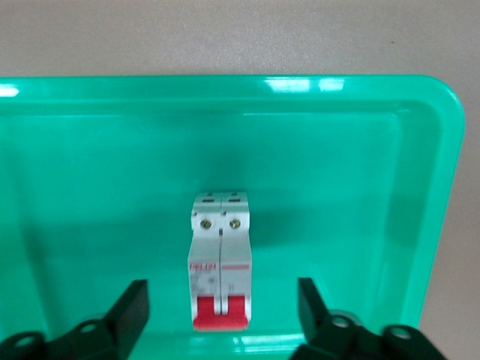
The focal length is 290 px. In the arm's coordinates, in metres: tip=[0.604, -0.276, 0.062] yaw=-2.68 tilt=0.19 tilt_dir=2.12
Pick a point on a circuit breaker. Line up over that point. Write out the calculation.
Circuit breaker: at (219, 263)
Spot straight below the gripper: (222, 285)
Offset right in the image ≈ -0.001 m
Offset up in the image ≈ 0.015 m
Image right, in the arm's axes = (cos(yaw), sin(yaw)) = (cos(-2.68), sin(-2.68)) = (-0.895, -0.445)
Image up, in the arm's axes = (-sin(yaw), cos(yaw)) = (0.445, -0.895)
Move = offset right × image right + offset up × image up = -0.001 × (-0.895, -0.445) + 0.015 × (0.445, -0.895) = (0.008, -0.013) m
New position = tip + move = (0.604, -0.276) + (0.008, -0.013) = (0.612, -0.289) m
Distance to move = √(0.008² + (-0.013)²) = 0.015 m
Lined up before moving (within 0.02 m)? 0.015 < 0.02, so yes
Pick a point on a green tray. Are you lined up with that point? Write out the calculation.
Green tray: at (226, 87)
Spot straight below the gripper: (222, 285)
Offset right in the image ≈ 0.004 m
Offset up in the image ≈ 0.107 m
Image right, in the arm's axes = (cos(yaw), sin(yaw)) = (cos(-2.68), sin(-2.68)) = (-0.895, -0.445)
Image up, in the arm's axes = (-sin(yaw), cos(yaw)) = (0.445, -0.895)
Move = offset right × image right + offset up × image up = 0.004 × (-0.895, -0.445) + 0.107 × (0.445, -0.895) = (0.044, -0.098) m
New position = tip + move = (0.604, -0.276) + (0.044, -0.098) = (0.648, -0.374) m
Distance to move = √(0.044² + (-0.098)²) = 0.107 m
Lined up (within 0.02 m)? 0.107 ≥ 0.02, so no
